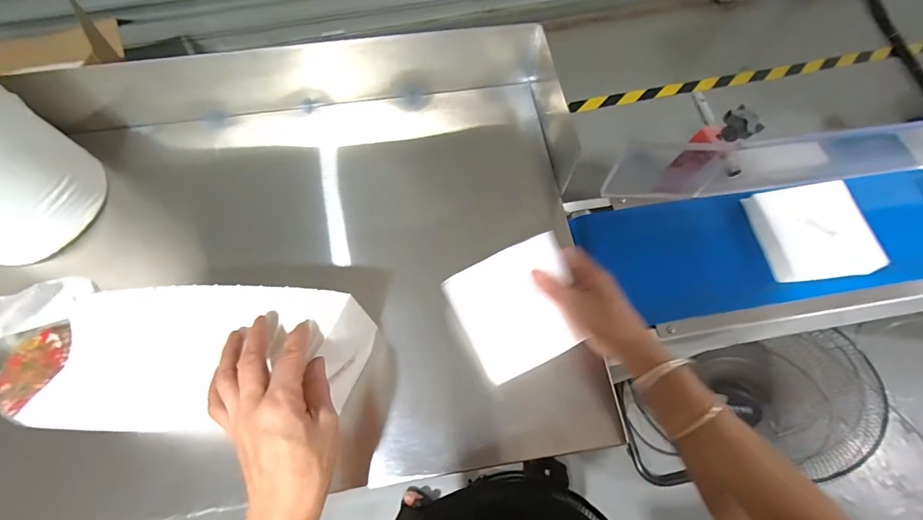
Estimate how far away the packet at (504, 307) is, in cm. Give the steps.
Endpoints: (459, 326), (568, 271)
Physical size ~ 12.6 cm
Apparent size = sqrt((568 - 459)**2 + (326 - 271)**2) = 122 px
Focal length ~ 420 px
Depth = focal length * physical size / apparent size = 420 * 12.6 / 122 = 43.4 cm
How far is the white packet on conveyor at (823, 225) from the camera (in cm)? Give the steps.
Endpoints: (740, 200), (888, 263)
Physical size ~ 20.1 cm
Apparent size = sqrt((888 - 740)**2 + (263 - 200)**2) = 161 px
Depth = focal length * physical size / apparent size = 420 * 20.1 / 161 = 52.4 cm
